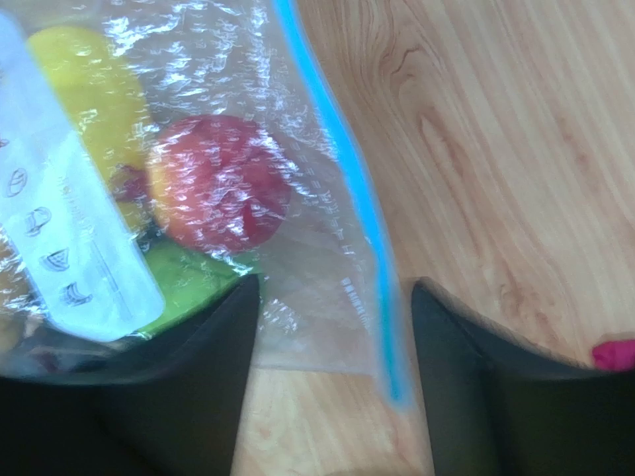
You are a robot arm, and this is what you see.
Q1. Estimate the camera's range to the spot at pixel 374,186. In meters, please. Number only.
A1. 0.283

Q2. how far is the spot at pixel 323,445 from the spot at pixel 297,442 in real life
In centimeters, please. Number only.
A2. 1.8

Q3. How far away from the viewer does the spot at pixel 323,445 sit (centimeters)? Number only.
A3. 29.0

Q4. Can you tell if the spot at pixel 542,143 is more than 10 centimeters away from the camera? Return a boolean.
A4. True

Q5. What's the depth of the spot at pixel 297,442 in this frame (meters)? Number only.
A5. 0.291

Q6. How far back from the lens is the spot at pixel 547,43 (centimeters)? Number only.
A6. 27.5

